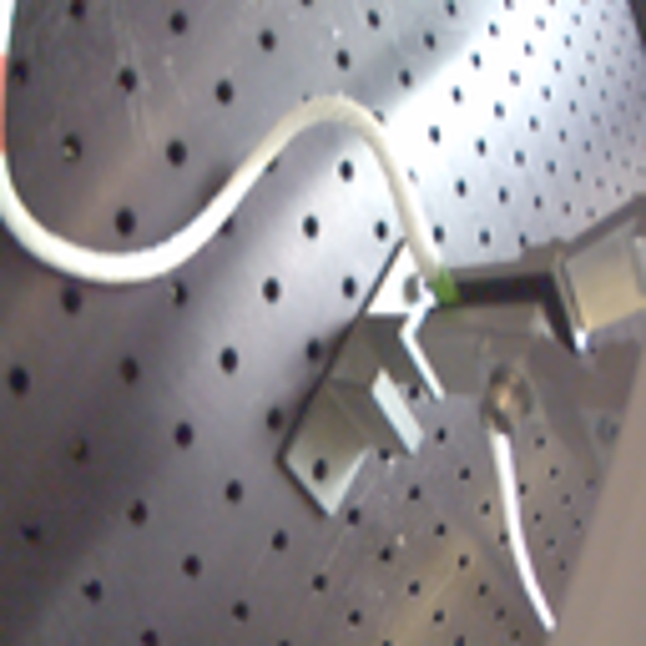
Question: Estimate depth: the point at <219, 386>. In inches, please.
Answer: ~6.7in

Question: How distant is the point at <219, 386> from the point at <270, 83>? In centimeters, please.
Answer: ~8.0cm

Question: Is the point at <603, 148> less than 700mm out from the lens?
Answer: Yes

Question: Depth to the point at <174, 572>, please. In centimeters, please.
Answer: ~16.2cm

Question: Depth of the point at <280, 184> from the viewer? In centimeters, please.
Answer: ~18.2cm

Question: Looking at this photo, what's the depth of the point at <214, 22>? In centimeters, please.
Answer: ~16.5cm

